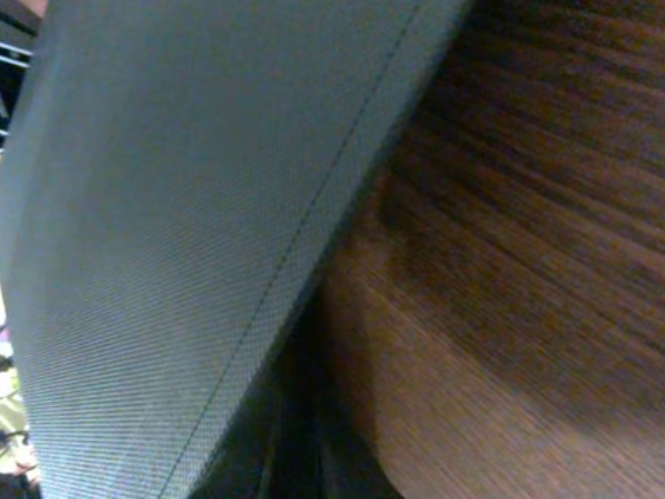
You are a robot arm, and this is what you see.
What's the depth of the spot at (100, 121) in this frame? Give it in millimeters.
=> 134 mm
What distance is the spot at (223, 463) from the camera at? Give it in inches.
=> 2.4 in
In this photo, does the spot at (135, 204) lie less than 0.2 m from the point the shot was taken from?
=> Yes
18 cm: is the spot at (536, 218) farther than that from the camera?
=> No
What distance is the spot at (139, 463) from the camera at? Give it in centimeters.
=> 9.5 cm
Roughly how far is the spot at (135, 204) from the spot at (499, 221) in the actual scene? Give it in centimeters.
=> 8.8 cm
